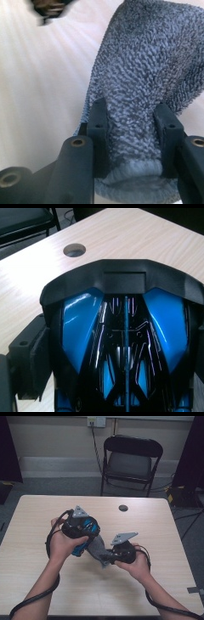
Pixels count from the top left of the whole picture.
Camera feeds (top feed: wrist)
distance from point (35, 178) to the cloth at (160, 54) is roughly 3.0 in
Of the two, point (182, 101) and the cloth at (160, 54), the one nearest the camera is the cloth at (160, 54).
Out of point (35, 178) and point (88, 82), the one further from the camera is point (88, 82).
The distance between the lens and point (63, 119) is 7.9 in.
